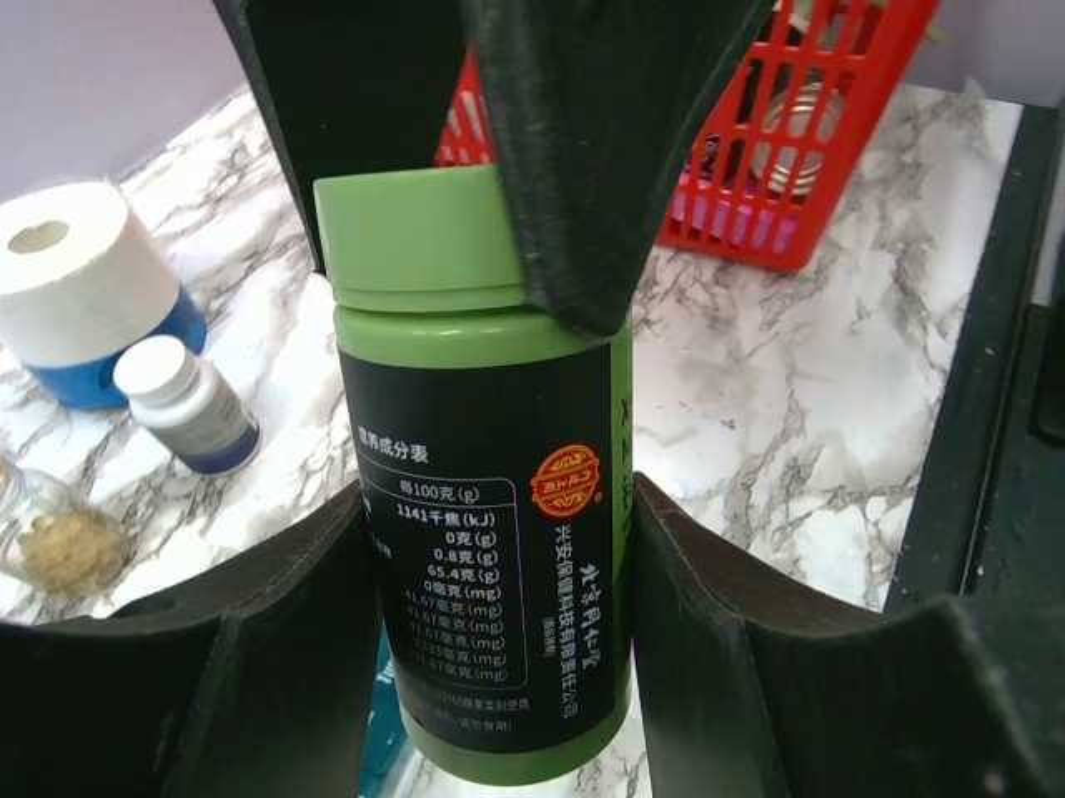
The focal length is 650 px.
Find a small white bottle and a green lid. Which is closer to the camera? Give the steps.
Small white bottle: at (178, 394), depth ~ 35.2 cm
Green lid: at (416, 241), depth ~ 8.3 cm
Comparison: 8.3 < 35.2
Closer: green lid
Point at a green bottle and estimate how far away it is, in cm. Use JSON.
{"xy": [490, 411], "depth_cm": 9.1}
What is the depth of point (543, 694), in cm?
11.2
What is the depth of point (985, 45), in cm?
57.6
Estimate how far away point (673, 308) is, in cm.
45.5
